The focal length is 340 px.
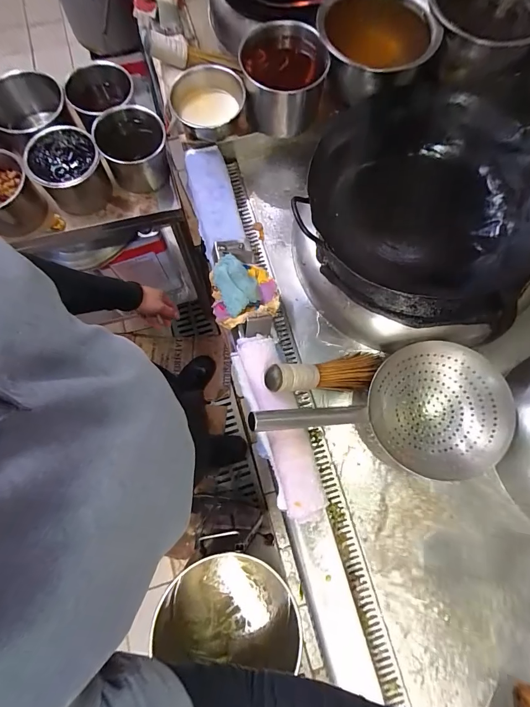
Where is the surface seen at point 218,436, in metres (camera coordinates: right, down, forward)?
(-0.198, 0.351, 1.434)

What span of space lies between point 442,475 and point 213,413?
1.013 metres

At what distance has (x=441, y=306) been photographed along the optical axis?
0.637 m

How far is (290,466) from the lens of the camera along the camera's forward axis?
0.597m

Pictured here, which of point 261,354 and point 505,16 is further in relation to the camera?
point 505,16

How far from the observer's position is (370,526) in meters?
0.670

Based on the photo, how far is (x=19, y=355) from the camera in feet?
0.800

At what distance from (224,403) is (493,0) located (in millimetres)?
1447

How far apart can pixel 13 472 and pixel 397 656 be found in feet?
2.443

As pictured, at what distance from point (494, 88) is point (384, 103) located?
51.1 centimetres

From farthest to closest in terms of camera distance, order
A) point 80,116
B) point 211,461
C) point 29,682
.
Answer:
point 211,461 > point 80,116 > point 29,682

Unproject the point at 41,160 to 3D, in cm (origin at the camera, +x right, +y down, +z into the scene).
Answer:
(-48.6, -41.9, 73.5)

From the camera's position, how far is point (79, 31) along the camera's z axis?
142.3 centimetres

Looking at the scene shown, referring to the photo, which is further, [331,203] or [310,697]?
[331,203]

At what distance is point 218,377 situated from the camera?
1.487m

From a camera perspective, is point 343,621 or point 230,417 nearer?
point 343,621

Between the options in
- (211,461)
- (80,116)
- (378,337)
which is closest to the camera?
(378,337)

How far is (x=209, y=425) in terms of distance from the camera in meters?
1.447

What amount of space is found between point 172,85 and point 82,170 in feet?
1.055

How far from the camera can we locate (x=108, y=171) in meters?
0.822

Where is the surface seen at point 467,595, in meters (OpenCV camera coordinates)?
(0.374, 0.448, 0.626)

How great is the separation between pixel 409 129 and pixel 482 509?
77.7cm

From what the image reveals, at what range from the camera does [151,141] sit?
0.830 m
